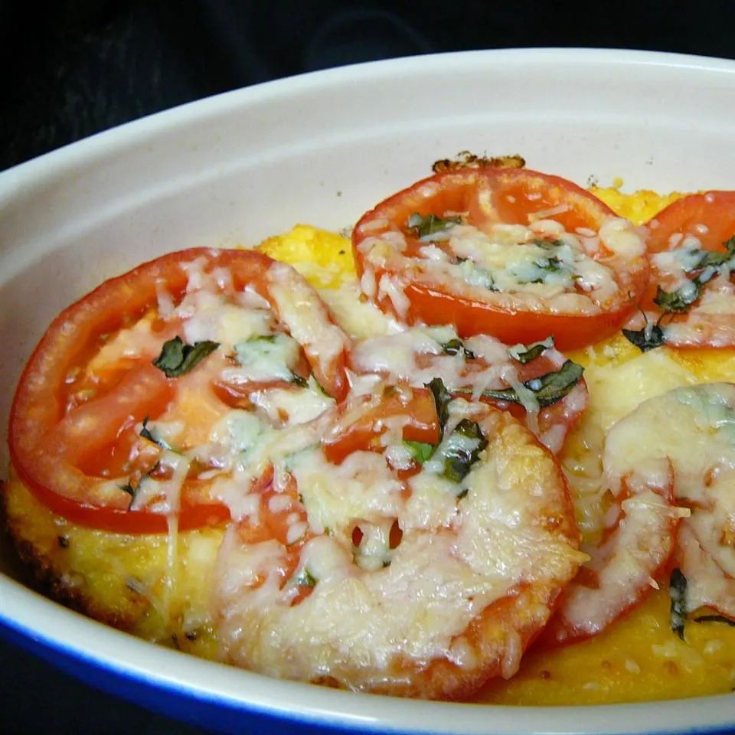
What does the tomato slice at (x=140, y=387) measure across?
~6.8 cm
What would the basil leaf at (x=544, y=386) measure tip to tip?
~2.2 cm
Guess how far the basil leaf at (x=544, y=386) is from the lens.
~24.6 cm
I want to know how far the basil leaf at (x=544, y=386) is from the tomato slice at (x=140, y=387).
~8.0 cm
